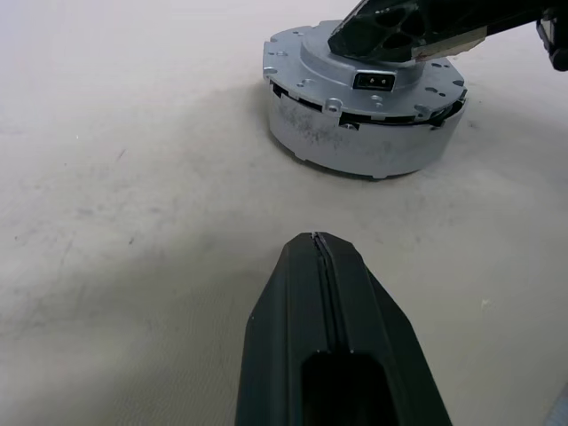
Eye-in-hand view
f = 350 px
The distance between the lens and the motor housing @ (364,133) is 5.5 inches.
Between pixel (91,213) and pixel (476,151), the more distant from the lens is pixel (476,151).
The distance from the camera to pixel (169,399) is 3.6 inches.
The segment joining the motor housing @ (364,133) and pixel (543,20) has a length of 2.9 inches.
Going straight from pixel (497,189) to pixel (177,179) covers 5.7 inches.
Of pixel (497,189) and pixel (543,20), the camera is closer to pixel (543,20).
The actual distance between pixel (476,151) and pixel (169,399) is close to 7.0 inches.
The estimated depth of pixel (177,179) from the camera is 5.9 inches.
